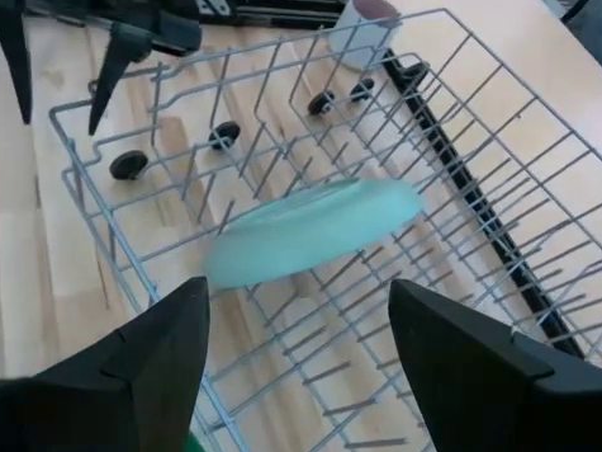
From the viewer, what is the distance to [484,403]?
7.1cm

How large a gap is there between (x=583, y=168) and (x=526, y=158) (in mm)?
152

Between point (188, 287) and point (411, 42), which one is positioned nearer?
point (188, 287)

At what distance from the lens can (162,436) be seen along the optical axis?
7.0 cm

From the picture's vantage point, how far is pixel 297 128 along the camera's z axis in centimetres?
61.2

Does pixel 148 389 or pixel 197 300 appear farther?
pixel 197 300

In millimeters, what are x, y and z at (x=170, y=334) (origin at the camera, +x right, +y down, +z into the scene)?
(-24, 20, 72)

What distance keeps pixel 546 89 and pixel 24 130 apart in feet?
3.465

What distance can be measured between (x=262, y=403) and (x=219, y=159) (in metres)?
0.299

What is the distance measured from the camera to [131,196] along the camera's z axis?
0.452 metres

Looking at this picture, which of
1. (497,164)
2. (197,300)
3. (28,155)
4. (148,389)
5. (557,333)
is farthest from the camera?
(497,164)

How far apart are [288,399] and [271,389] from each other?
1.9 cm

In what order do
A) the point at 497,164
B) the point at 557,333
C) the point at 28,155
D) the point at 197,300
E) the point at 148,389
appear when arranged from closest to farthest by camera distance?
the point at 148,389, the point at 197,300, the point at 28,155, the point at 557,333, the point at 497,164

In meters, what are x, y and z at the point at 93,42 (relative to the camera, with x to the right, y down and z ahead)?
(-0.291, -0.256, 0.547)

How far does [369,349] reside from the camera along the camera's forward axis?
0.466 metres

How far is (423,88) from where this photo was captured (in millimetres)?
782

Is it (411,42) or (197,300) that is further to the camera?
(411,42)

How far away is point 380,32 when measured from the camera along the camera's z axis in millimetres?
693

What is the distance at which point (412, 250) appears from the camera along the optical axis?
1.880 ft

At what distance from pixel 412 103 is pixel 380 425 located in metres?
0.539

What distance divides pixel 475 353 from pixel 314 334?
1.287ft

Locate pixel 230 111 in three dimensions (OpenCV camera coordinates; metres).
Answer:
(-0.102, -0.163, 0.578)

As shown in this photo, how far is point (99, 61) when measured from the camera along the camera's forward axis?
1.753 feet
